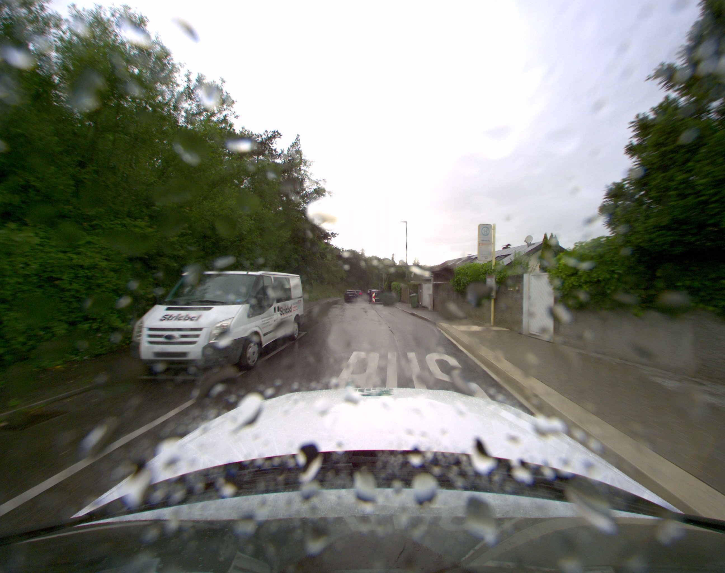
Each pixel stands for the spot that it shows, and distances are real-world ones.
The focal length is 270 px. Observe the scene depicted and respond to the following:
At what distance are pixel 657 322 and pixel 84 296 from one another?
11060 mm

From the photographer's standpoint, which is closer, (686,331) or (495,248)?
(686,331)

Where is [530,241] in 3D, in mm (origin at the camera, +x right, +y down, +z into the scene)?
(15865, -4140, 26362)

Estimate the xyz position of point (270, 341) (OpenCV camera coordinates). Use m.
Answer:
(-2.11, 1.22, 5.88)

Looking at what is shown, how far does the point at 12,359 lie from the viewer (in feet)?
14.5

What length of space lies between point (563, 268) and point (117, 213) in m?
10.7

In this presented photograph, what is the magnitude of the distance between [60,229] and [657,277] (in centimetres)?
1221

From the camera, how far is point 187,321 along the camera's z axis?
452cm

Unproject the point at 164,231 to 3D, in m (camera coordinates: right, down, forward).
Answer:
(-5.15, -1.34, 6.86)

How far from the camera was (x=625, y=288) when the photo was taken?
5014 millimetres

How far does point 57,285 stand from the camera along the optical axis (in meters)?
5.57

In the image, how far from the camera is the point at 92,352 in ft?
18.5

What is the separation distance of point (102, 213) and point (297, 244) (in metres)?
17.3

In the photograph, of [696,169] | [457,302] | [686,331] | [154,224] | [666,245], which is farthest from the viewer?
[457,302]

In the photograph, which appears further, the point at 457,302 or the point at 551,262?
the point at 457,302

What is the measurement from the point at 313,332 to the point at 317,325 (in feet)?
5.65

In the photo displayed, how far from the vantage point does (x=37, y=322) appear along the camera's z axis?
16.6ft

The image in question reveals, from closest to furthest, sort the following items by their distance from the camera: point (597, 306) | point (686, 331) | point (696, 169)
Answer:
point (696, 169) < point (686, 331) < point (597, 306)

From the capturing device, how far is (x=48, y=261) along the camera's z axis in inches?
216

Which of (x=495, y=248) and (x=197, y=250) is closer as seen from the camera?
(x=197, y=250)

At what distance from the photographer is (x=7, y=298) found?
185 inches

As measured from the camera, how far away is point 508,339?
23.0 feet

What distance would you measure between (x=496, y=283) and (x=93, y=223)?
11748 mm
